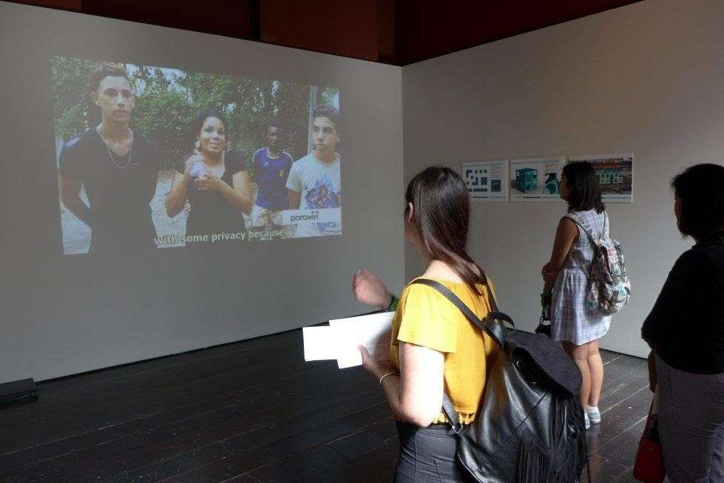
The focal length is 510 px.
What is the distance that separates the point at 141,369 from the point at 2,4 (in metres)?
2.85

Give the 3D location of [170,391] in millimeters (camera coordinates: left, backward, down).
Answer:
(1376, -3643, 1083)

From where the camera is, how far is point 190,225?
4449 mm

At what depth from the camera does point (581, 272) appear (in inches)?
107

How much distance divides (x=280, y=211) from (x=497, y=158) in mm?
2175

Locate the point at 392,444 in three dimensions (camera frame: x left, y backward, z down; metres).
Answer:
(-0.17, -2.82, 1.13)

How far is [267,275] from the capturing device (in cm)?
495

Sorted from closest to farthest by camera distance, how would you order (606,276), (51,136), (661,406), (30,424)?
(661,406) < (606,276) < (30,424) < (51,136)

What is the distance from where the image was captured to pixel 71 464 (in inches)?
105

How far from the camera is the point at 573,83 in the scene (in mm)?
4325

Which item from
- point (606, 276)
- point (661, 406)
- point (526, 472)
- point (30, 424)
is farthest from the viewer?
point (30, 424)

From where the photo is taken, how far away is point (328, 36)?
5.32 m

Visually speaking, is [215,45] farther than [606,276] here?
Yes

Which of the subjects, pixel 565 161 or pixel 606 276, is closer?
pixel 606 276

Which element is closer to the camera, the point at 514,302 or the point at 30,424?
the point at 30,424

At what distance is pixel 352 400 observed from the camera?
11.3 feet

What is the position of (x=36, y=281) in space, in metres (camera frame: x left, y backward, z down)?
(2.42, -3.74, 0.30)

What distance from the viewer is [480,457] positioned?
1112mm

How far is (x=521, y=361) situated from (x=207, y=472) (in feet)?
6.79

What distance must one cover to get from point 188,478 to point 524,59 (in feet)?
14.0

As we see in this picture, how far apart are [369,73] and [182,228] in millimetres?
2702

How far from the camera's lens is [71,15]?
3.80 metres

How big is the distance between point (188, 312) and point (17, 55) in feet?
7.69
